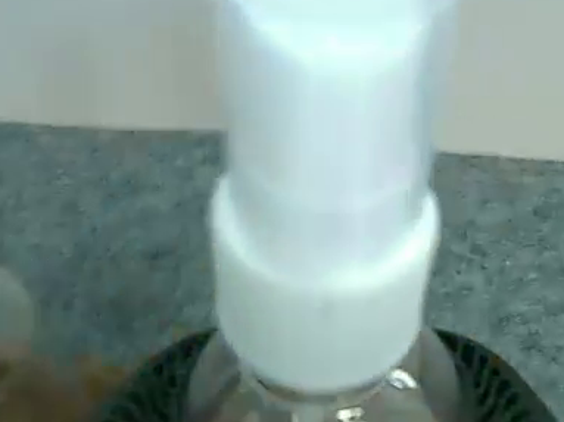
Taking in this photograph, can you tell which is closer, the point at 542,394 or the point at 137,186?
the point at 542,394

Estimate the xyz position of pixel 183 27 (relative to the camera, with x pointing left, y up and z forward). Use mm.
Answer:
(39, 73, 269)

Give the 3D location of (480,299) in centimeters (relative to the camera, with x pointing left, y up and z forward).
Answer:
(-6.9, -3.1, 22.4)

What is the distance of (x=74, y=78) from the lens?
0.969 feet

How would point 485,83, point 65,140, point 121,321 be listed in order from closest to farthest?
point 121,321 < point 485,83 < point 65,140

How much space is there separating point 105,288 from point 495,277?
0.454 feet

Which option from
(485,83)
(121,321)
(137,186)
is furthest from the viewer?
(137,186)

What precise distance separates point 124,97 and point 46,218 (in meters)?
0.06

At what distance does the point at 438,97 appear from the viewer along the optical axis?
26.1 cm

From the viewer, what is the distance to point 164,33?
272mm

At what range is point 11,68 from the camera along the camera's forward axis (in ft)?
0.98

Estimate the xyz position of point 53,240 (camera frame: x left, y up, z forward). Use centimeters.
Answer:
(8.5, -1.1, 26.2)

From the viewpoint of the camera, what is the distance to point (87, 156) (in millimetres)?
295

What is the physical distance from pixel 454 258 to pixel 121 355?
0.12 m

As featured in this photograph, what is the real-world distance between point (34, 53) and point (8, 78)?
0.068ft

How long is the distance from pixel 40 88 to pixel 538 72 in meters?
0.21

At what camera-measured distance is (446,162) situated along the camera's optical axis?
274 millimetres

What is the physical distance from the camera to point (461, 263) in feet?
0.77

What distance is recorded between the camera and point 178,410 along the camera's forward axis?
0.10 meters

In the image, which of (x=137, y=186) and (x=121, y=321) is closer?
(x=121, y=321)

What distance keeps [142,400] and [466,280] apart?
15.7 cm

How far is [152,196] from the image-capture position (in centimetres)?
27.4

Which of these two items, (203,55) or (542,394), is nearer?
(542,394)
